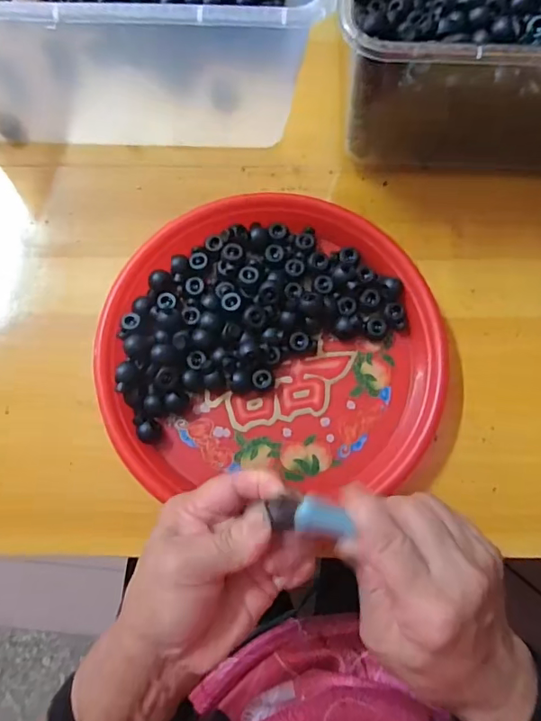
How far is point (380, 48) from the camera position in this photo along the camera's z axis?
0.882ft

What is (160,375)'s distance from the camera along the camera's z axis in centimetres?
35.2

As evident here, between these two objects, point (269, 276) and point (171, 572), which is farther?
point (269, 276)

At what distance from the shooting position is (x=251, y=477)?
27.4cm

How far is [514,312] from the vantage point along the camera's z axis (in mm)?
395

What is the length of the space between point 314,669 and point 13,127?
46.9 cm

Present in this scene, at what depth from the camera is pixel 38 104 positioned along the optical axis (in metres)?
0.419

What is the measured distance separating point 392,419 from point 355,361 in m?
0.050

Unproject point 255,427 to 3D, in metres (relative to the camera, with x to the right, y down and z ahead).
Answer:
(-0.011, 0.048, 0.368)

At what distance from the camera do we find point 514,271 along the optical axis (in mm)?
403

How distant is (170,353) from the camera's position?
1.158 ft

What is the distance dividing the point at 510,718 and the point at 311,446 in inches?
7.32

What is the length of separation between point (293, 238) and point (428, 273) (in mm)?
107

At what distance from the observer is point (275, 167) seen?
1.357ft

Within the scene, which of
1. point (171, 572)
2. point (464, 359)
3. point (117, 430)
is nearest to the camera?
point (171, 572)

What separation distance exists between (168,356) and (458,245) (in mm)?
240

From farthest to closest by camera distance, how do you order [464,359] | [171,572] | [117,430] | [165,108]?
1. [165,108]
2. [464,359]
3. [117,430]
4. [171,572]

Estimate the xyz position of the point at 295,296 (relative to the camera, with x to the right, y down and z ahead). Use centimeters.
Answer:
(1.9, -4.7, 37.6)

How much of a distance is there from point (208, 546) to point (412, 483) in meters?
0.173

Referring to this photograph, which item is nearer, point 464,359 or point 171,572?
point 171,572

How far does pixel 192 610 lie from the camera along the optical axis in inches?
9.82

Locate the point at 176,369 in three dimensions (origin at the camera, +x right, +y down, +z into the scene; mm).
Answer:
(-65, 6, 356)

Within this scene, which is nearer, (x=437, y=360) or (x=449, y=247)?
(x=437, y=360)
